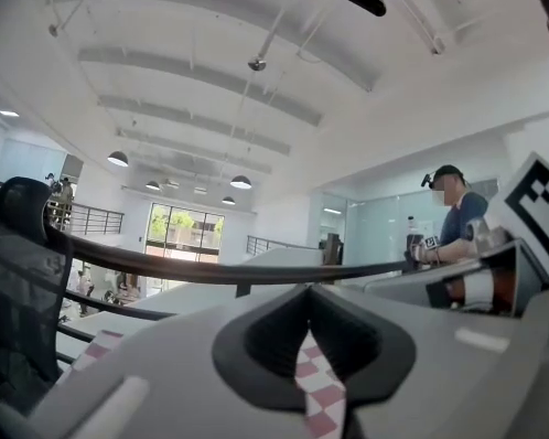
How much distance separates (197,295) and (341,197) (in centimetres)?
380.2

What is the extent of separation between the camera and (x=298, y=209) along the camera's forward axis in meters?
3.96

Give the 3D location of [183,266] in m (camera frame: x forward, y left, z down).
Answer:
(0.592, 0.338, 0.175)

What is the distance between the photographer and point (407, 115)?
1.47 metres

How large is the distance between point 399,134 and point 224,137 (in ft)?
12.72

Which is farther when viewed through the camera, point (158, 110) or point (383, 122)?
point (158, 110)

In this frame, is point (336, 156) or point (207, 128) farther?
point (207, 128)

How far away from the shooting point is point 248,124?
140.81 inches

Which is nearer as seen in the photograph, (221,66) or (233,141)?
(221,66)

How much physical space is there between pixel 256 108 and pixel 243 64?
3.178 feet

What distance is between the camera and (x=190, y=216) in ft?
17.49

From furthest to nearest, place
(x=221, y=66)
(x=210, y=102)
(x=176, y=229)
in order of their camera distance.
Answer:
(x=176, y=229) → (x=210, y=102) → (x=221, y=66)

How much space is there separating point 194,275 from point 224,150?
4761 millimetres

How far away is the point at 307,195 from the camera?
3.71 meters

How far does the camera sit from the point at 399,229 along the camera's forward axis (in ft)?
10.02

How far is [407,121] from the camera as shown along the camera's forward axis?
1480 millimetres

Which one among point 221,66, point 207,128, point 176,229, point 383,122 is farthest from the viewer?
point 176,229

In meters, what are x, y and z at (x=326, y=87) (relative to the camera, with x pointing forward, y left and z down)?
(2.264, -0.836, -2.285)

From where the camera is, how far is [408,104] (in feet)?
4.68

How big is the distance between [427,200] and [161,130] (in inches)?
259.12

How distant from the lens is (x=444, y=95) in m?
0.97

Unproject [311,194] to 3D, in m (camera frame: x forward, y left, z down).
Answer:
(3.712, -0.842, -0.567)

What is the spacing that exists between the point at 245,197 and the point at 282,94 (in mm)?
3712
